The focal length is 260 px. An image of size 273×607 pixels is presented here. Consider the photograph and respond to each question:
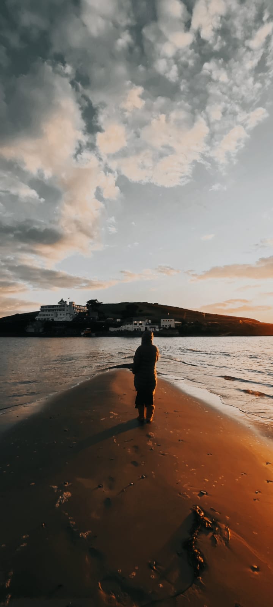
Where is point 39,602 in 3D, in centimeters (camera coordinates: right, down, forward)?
(-98, 302, 261)

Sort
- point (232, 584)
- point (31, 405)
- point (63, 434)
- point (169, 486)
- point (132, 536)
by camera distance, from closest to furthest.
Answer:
1. point (232, 584)
2. point (132, 536)
3. point (169, 486)
4. point (63, 434)
5. point (31, 405)

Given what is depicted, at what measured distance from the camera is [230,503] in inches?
170

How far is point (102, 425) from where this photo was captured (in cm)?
801

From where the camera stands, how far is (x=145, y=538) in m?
3.49

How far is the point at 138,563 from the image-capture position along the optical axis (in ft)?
10.1

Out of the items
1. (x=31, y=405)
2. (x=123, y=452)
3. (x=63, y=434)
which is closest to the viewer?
(x=123, y=452)

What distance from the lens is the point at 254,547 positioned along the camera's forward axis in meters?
3.43

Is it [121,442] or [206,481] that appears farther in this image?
[121,442]

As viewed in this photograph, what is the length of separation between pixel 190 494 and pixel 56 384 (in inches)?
508

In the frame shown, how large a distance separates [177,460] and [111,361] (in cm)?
2369

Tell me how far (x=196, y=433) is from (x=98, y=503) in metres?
4.23

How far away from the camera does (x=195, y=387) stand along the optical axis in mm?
15414

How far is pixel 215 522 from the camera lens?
12.5 ft

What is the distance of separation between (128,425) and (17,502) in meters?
4.21

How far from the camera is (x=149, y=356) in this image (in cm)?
868

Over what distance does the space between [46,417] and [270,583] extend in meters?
7.67

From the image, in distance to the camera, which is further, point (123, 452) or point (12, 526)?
point (123, 452)

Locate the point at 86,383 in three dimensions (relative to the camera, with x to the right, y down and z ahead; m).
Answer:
(-2.97, 4.72, 15.22)

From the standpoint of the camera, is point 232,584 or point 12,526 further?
point 12,526

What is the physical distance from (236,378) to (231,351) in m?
28.7

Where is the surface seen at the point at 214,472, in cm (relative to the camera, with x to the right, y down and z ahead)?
(162, 352, 539)

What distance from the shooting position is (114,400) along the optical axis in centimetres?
1111
